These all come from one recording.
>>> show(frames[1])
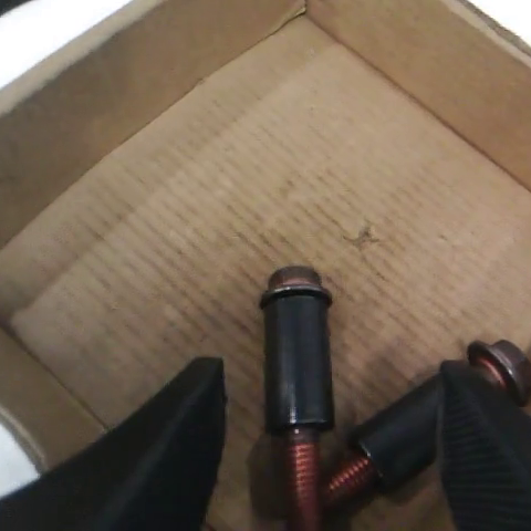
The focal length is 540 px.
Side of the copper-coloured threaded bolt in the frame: right.
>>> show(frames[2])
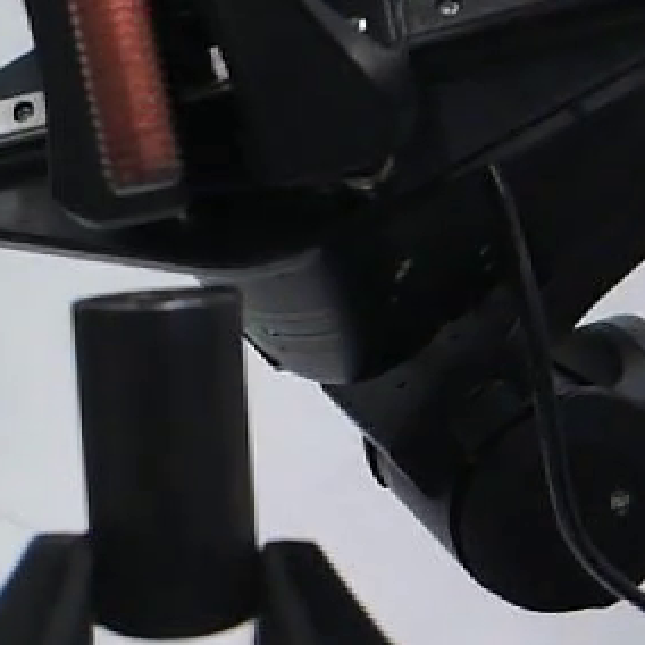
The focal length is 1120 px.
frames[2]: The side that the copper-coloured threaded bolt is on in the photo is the left.
